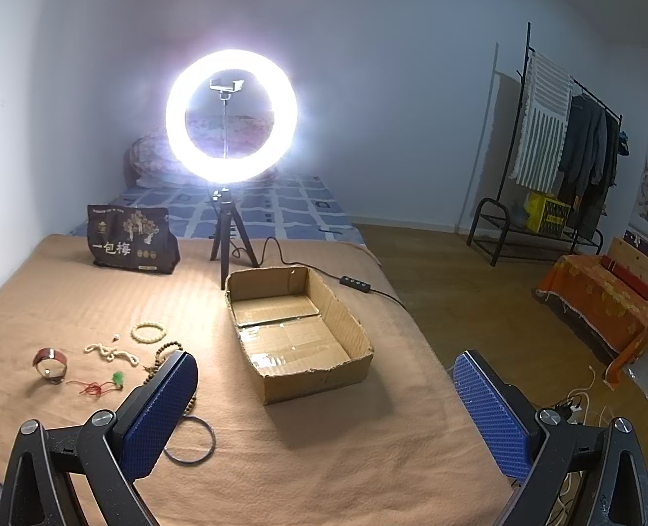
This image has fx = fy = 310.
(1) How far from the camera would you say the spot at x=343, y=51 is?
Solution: About 1.485m from the camera.
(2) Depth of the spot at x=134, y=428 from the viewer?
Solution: 0.063m, roughly.
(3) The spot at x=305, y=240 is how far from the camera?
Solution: That's 0.862m.
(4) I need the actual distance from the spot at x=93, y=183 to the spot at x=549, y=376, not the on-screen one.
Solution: About 1.888m apart.
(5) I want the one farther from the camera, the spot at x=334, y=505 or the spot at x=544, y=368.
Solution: the spot at x=544, y=368
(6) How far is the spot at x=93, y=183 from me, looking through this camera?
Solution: 0.885m.
